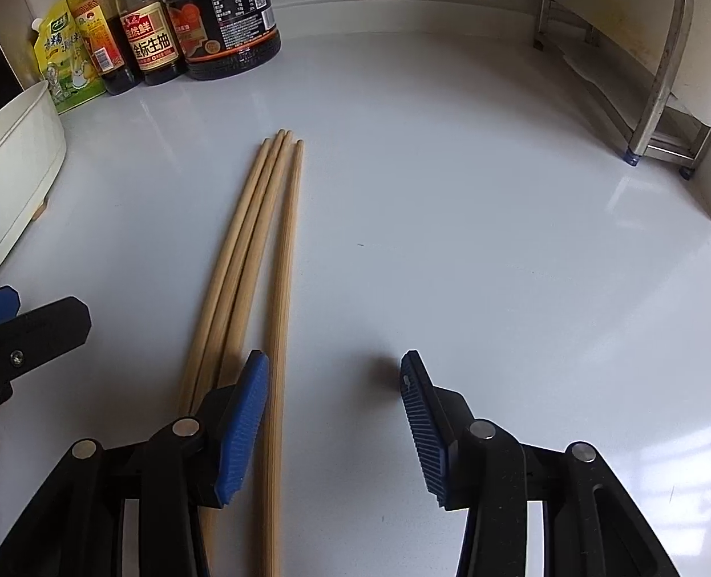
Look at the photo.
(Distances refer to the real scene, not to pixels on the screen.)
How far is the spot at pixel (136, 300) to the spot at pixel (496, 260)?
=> That's roughly 17.6cm.
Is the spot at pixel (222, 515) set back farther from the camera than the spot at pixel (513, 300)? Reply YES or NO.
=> NO
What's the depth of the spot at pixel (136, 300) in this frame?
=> It's about 15.3cm away.
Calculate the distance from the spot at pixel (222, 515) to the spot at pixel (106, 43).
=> It's about 45.0cm.
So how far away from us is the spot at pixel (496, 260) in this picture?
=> That's 15.2cm.
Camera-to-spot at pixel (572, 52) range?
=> About 24.0cm.
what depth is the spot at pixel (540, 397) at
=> Close to 11.9cm.
